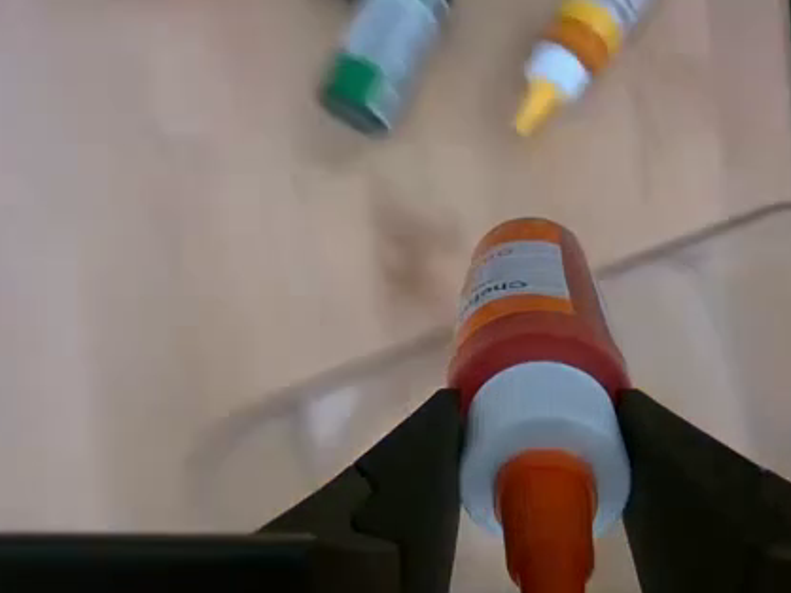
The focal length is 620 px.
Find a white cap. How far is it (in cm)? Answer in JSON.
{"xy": [553, 65], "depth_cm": 28.6}
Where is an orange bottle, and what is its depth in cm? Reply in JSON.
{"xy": [536, 366], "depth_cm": 10.0}
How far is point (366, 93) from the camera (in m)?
0.270
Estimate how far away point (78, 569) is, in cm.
3.5
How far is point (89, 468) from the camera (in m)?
0.292
